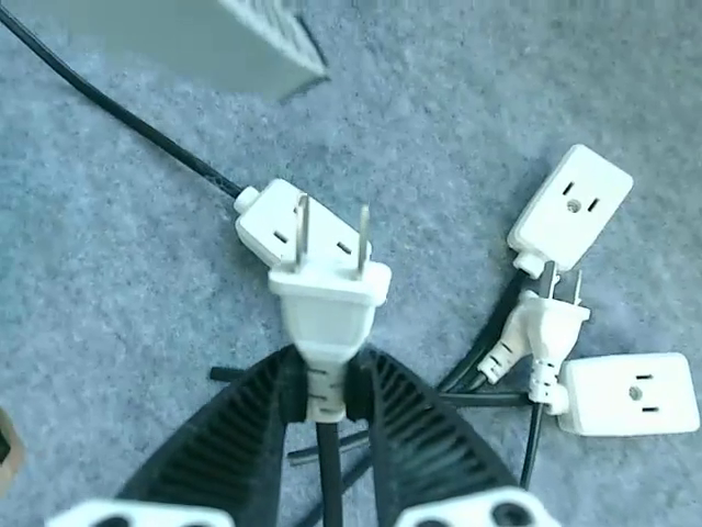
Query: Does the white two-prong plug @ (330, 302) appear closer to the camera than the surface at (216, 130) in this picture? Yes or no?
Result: yes
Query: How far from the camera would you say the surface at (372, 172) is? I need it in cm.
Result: about 21.9 cm
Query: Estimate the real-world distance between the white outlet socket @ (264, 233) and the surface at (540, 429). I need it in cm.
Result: about 12.9 cm
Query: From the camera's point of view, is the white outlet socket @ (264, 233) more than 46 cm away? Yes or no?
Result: no
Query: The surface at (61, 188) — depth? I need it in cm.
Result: about 20.1 cm
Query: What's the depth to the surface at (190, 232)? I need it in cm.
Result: about 20.3 cm
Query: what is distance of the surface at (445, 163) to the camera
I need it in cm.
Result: about 22.4 cm
